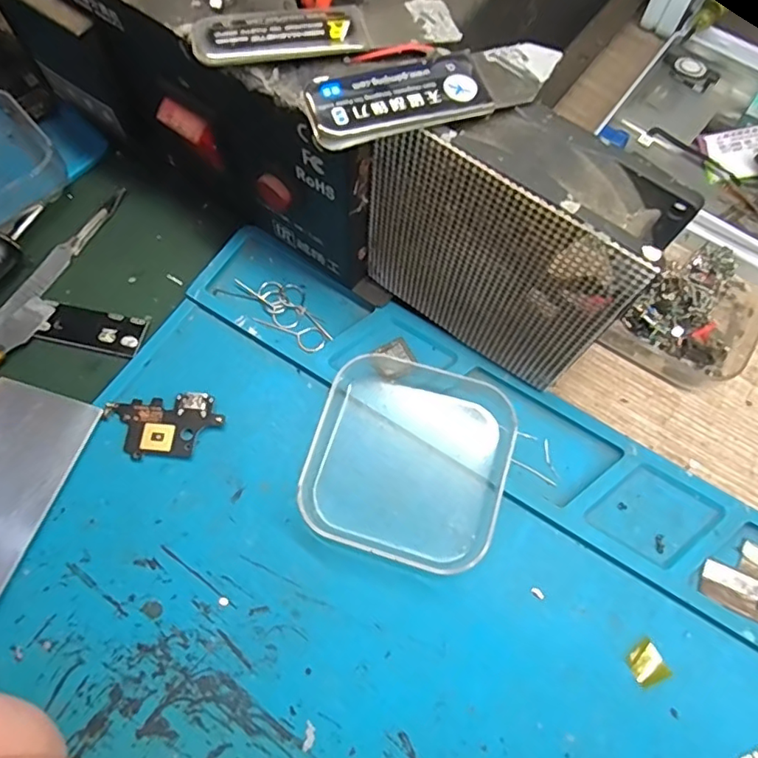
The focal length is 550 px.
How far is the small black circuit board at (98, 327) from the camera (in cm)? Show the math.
Edge pixels: (45, 322), (142, 339)
True span: about 3.8 cm
Span in pixels = sqrt((142 - 45)^2 + (339 - 322)^2) = 98 px
Depth = focal length * true span / span in pixels = 550 * 3.8 / 98 = 21.3 cm
